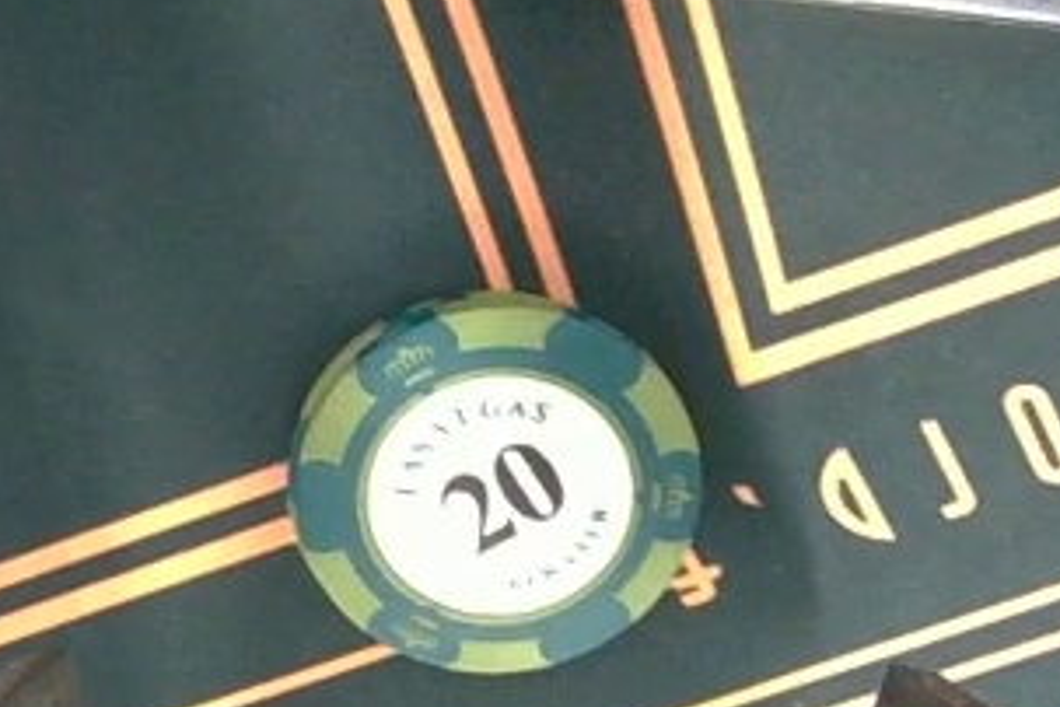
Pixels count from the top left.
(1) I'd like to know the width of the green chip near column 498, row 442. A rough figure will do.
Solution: Approximately 4 centimeters.
